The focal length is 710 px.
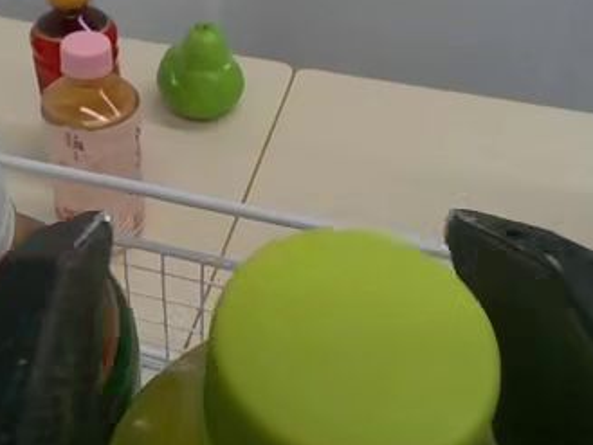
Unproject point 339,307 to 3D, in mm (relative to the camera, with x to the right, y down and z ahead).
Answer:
(4, 8, 72)

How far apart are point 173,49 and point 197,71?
0.100ft

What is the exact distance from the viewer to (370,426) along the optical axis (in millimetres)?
63

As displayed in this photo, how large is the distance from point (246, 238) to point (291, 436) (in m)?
0.443

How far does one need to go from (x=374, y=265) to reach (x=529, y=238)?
0.070 feet

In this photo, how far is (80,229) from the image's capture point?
9.9 centimetres

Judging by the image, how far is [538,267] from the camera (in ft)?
0.263

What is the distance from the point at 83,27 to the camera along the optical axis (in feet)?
1.487

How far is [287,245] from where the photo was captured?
0.254 feet

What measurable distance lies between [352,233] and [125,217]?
41.0 centimetres

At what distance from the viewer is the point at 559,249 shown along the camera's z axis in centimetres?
8.2

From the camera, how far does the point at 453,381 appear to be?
67 mm

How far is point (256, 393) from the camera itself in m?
0.064

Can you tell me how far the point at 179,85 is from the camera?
0.546m

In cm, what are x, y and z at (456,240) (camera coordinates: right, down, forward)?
(2.1, 0.2, 9.8)

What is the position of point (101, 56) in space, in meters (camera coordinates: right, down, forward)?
(-0.110, -0.094, 0.386)
